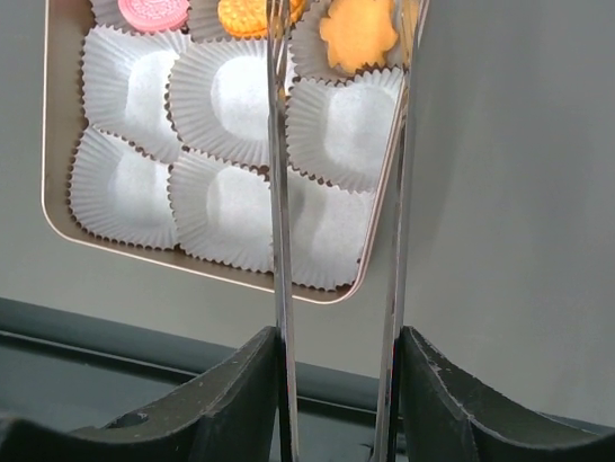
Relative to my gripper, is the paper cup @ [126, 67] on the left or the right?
left
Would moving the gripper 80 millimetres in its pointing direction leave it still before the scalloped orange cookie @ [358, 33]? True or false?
true
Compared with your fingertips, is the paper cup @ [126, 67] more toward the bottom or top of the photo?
top
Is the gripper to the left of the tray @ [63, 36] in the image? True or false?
false
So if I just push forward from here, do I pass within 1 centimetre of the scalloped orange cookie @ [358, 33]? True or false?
false
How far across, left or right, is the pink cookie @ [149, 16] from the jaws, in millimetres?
107 millimetres to the left
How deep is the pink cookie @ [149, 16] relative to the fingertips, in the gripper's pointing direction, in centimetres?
roughly 18.4 centimetres
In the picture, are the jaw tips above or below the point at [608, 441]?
above
